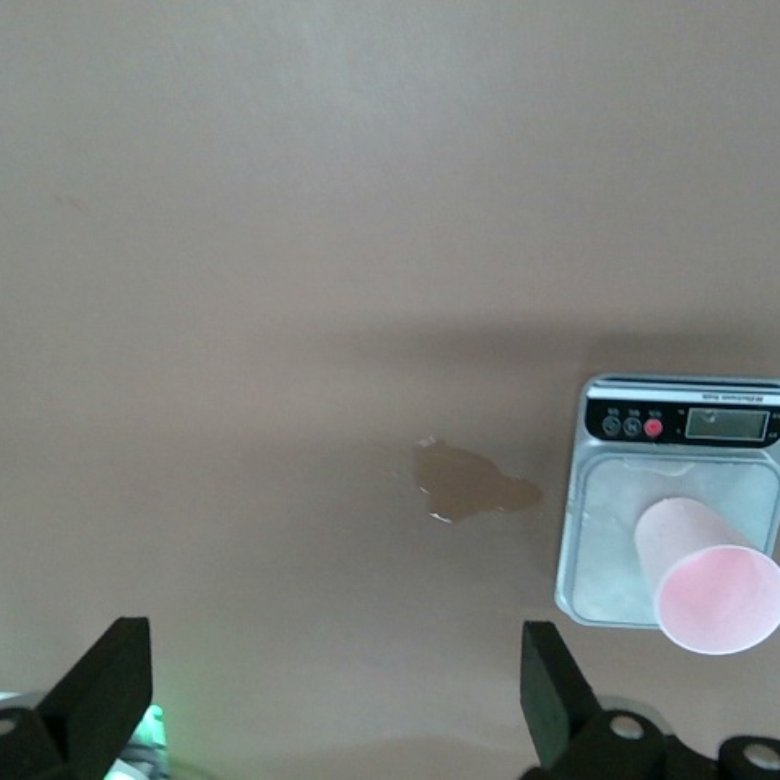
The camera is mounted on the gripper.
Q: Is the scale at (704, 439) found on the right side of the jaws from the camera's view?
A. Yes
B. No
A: A. Yes
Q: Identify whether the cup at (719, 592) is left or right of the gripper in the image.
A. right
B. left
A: A. right
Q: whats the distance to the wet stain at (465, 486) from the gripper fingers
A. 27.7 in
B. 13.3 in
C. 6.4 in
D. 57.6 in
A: B. 13.3 in
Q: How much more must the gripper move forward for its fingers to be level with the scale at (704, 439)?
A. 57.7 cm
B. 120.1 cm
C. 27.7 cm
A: C. 27.7 cm
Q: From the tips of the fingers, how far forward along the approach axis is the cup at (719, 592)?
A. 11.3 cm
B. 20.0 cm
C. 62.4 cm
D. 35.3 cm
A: B. 20.0 cm
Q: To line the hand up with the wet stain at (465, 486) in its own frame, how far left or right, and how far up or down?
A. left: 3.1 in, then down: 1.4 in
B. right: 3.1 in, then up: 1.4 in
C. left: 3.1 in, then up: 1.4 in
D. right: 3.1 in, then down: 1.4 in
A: D. right: 3.1 in, then down: 1.4 in
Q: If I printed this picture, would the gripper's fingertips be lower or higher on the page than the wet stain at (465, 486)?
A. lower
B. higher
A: A. lower
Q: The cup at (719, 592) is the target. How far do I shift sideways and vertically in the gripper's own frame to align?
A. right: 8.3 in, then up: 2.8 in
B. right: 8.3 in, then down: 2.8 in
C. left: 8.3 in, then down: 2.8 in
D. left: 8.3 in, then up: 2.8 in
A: B. right: 8.3 in, then down: 2.8 in
